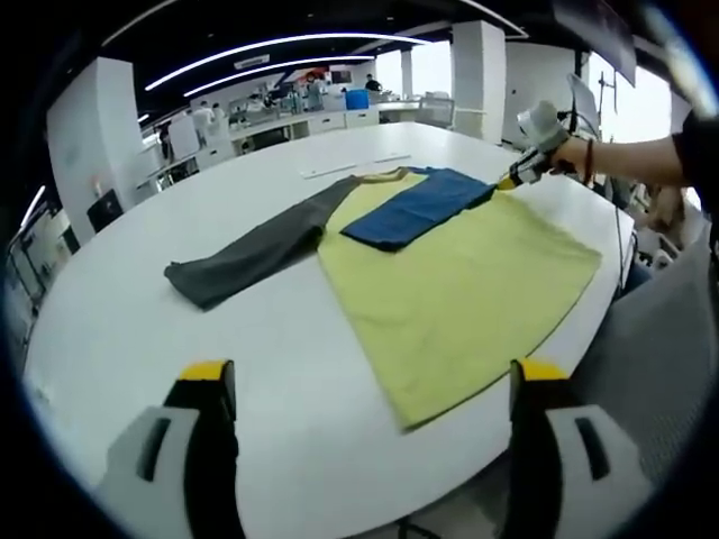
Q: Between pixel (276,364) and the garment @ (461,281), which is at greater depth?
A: garment @ (461,281)
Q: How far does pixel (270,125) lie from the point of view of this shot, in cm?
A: 212.4
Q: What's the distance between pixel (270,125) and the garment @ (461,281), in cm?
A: 273.3
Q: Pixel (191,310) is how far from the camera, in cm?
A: 22.9
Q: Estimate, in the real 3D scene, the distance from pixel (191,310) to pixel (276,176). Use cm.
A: 43.6
